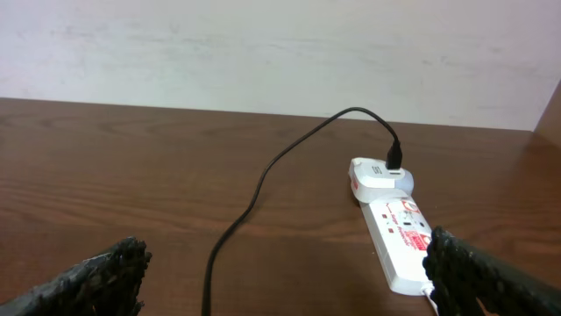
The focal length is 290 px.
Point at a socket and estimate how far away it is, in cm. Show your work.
Pixel: (399, 233)
Edge pixels: (372, 159), (425, 295)
Size in pixels = sqrt((425 - 372)^2 + (295 - 159)^2) = 146 px
Physical size: about 16.2 cm
Distance = focal length * physical size / size in pixels = 290 * 16.2 / 146 = 32.2 cm
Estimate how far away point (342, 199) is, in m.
0.381
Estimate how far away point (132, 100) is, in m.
0.611
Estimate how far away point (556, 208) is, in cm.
38.6
